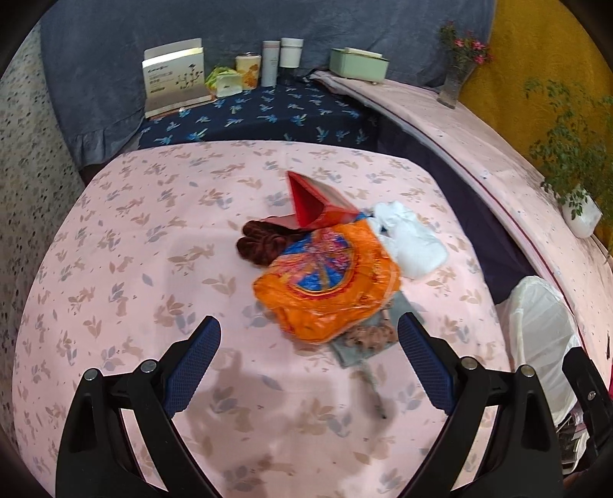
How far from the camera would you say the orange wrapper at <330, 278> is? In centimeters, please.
Looks like 20.2cm.
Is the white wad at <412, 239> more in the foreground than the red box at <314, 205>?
No
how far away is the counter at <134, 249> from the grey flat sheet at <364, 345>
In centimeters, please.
It comes to 27.3cm.
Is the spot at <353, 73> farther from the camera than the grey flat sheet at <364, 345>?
Yes
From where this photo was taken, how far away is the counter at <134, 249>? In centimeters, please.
Approximately 22.9cm.
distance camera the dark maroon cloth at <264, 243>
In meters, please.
0.225m from the camera.
